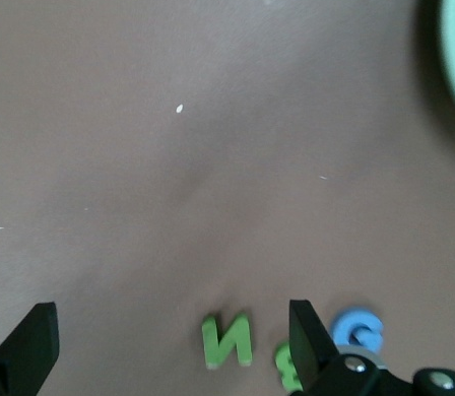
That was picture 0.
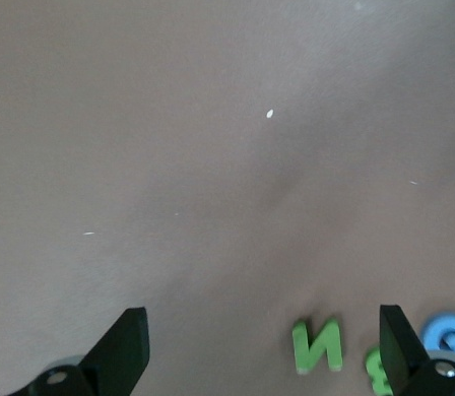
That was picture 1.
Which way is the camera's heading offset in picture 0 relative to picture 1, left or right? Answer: right
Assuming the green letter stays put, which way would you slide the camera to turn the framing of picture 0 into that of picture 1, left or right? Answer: left
